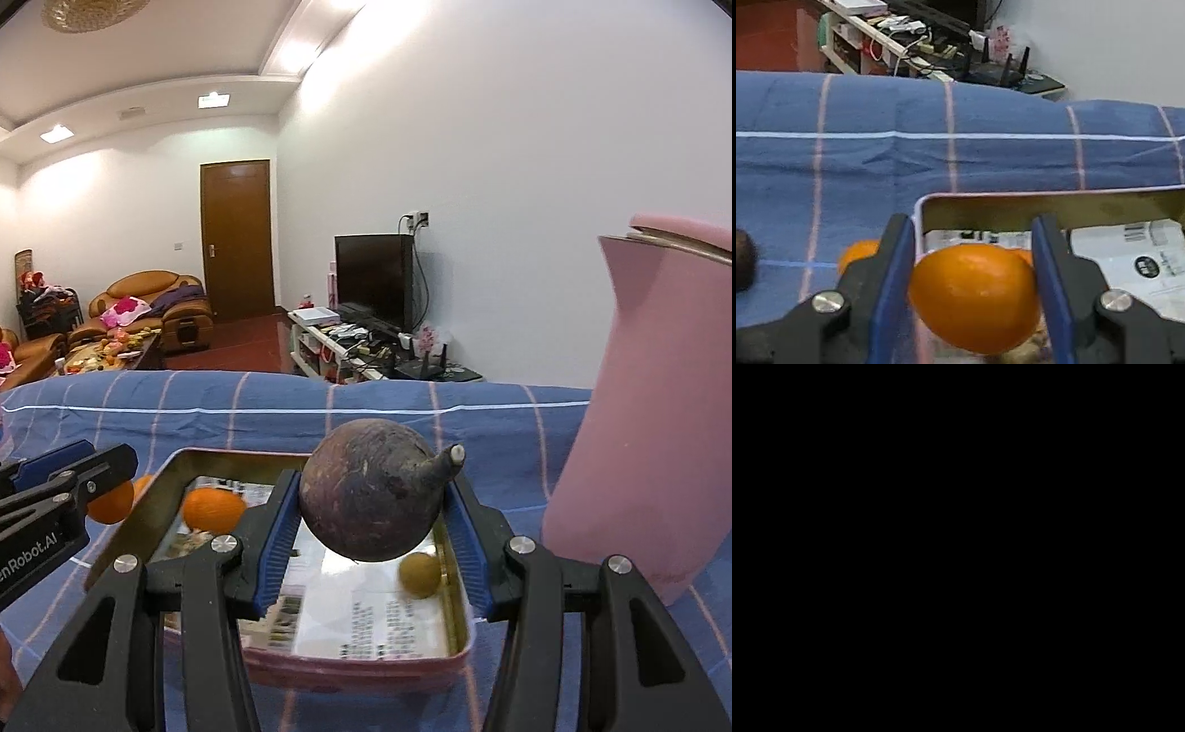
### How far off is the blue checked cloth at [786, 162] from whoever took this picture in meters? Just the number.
0.250

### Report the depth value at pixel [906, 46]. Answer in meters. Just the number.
1.468

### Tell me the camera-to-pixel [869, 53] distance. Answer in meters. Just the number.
1.803

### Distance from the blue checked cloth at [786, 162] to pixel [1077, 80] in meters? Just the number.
1.238

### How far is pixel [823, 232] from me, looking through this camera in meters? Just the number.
0.241

